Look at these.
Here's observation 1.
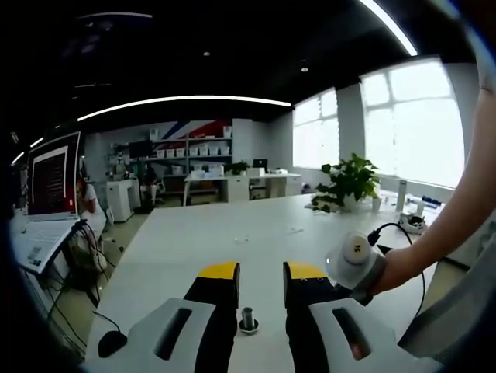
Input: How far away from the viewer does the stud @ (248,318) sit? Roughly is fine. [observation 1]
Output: approximately 0.2 metres
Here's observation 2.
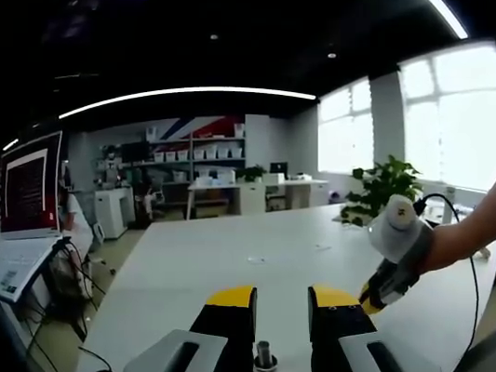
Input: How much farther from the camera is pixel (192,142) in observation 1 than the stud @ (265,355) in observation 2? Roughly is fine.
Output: 5.2 metres
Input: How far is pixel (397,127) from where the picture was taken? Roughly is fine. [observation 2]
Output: approximately 2.2 metres
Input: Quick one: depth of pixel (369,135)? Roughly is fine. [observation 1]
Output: approximately 2.3 metres
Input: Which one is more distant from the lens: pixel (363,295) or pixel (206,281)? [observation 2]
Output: pixel (206,281)
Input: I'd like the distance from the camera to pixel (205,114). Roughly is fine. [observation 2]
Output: approximately 5.9 metres
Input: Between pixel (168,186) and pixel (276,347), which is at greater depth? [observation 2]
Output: pixel (168,186)
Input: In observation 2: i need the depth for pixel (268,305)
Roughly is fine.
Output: approximately 0.4 metres
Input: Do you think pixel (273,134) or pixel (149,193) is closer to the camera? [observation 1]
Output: pixel (149,193)
